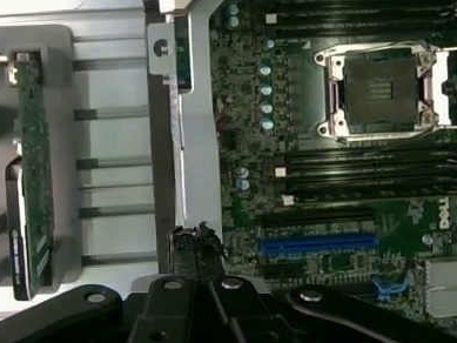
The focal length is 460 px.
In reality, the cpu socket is 0.080 meters wide.
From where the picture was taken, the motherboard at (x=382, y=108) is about 0.359 meters away.
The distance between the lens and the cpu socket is 0.358 meters.
